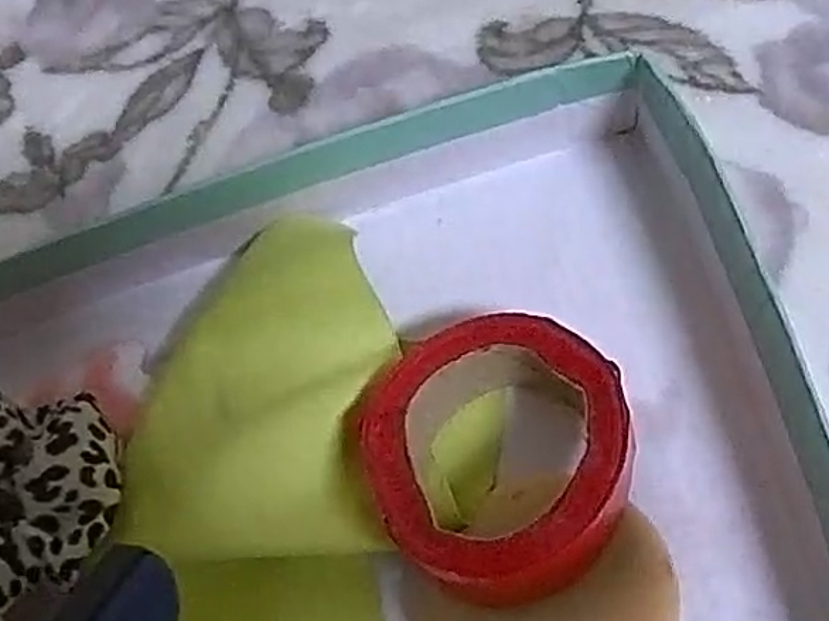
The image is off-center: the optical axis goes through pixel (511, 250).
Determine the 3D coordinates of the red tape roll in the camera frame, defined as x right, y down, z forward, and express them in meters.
(-0.012, 0.012, 0.177)

